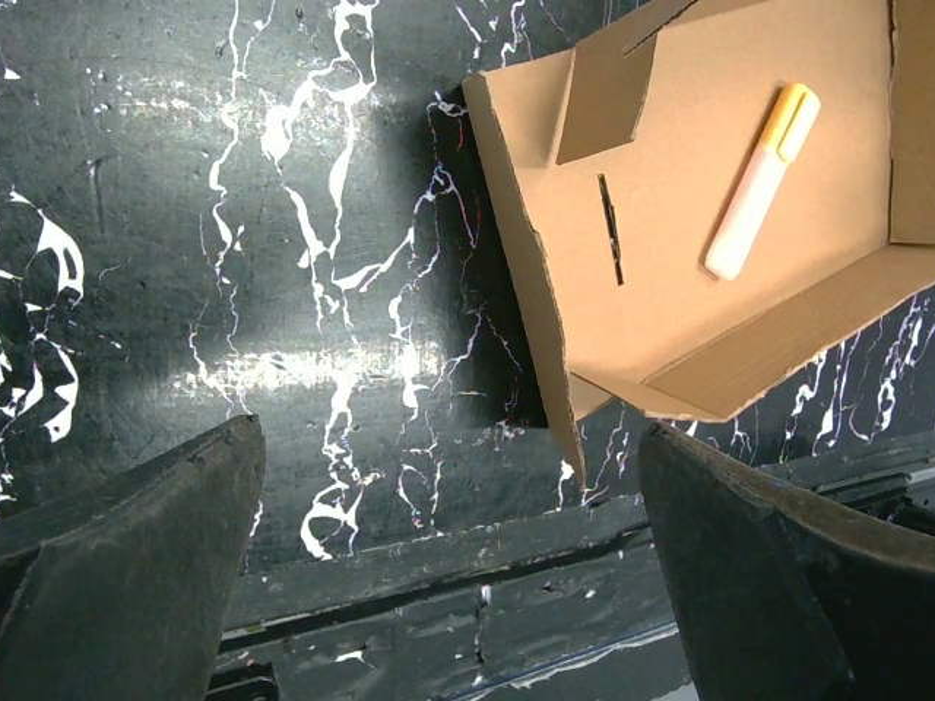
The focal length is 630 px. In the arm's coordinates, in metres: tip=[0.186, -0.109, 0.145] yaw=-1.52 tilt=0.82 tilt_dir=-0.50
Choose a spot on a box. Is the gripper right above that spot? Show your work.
Box: pixel (631, 113)
Going straight down, the gripper lands at: (295, 342)
Offset right in the picture ~ 0.119 m
Offset up in the picture ~ 0.091 m
Picture right, in the arm's axes = (cos(yaw), sin(yaw)) = (cos(-1.52), sin(-1.52)) = (0.051, -0.999)
Picture up, in the arm's axes = (-sin(yaw), cos(yaw)) = (0.999, 0.051)
Move = offset right * picture right + offset up * picture up = 0.119 * (0.051, -0.999) + 0.091 * (0.999, 0.051) = (0.097, -0.114) m
Target = tip + move = (0.186, -0.109) + (0.097, -0.114) = (0.283, -0.223) m
Distance to move = sqrt(0.097**2 + (-0.114)**2) = 0.150 m
Lined up (within 0.02 m)? 0.150 >= 0.02, so no
